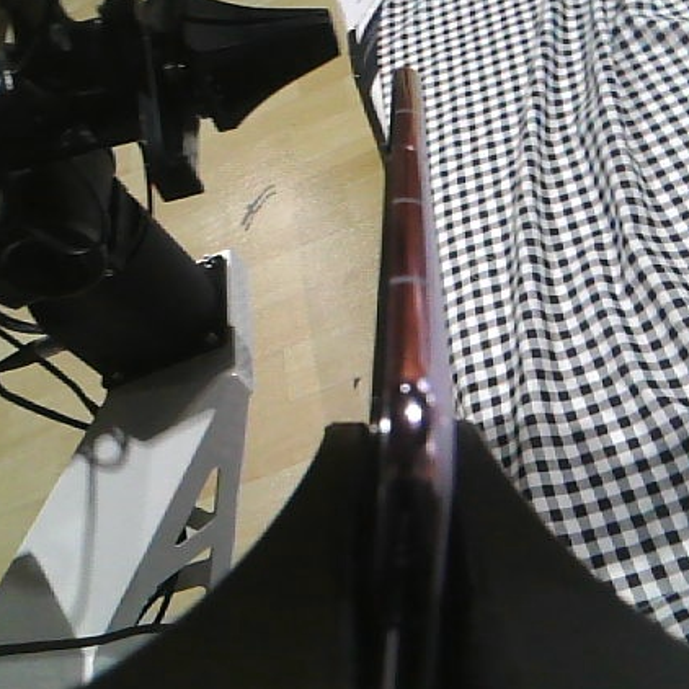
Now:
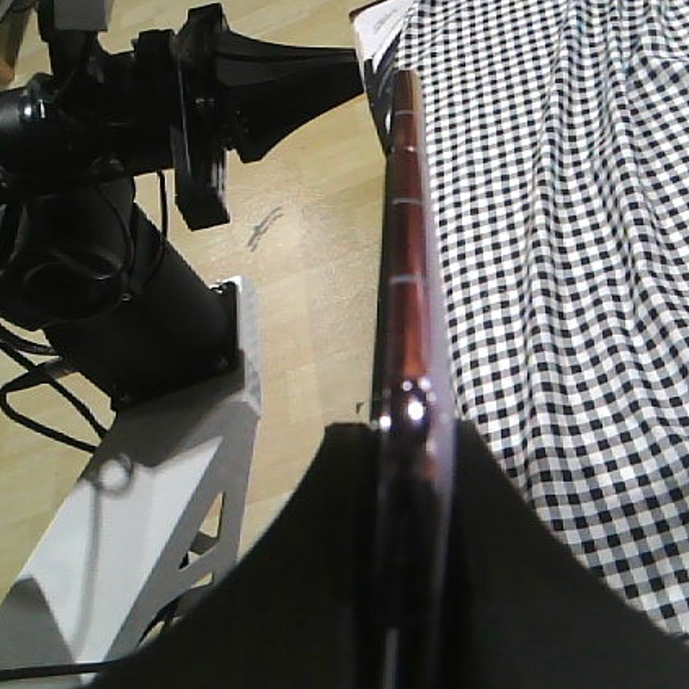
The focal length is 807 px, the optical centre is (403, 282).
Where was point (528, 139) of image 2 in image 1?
[513, 105]
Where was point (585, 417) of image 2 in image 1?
[574, 382]
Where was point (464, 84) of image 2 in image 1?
[448, 51]
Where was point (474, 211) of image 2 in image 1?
[461, 180]
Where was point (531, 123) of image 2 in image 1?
[516, 88]
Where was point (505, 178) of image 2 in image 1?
[491, 145]
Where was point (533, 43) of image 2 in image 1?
[516, 6]
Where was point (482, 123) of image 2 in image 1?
[467, 90]
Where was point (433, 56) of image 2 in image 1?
[417, 24]
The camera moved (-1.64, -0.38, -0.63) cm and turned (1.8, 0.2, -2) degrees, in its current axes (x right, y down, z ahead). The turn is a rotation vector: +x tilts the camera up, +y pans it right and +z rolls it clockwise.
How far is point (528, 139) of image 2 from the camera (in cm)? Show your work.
Same point in image 1: (513, 105)
Lens distortion: small
Without the rotation = (513, 105) rotated by (-1.8, -0.2, 2) degrees = (515, 135)
Shift in x = 515 − 528 = -13 px
Pixels from centre = 515 − 403 = 112 px
Depth = (focal length × move right − pixels from centre × move ahead) / shift = (807 × (-1.64) − 112 × (-0.63)) / (-13) = (-1323.48 − (-70.56)) / (-13) = -1252.92 / (-13) = 96.4 cm
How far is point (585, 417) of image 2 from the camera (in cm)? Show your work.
Same point in image 1: (574, 382)
Lens distortion: small
Without the rotation = (574, 382) rotated by (-1.8, -0.2, 2) degrees = (568, 414)
Shift in x = 568 − 585 = -17 px
Pixels from centre = 568 − 403 = 165 px
Depth = (focal length × move right − pixels from centre × move ahead) / shift = (807 × (-1.64) − 165 × (-0.63)) / (-17) = (-1323.48 − (-103.95)) / (-17) = -1219.53 / (-17) = 71.7 cm
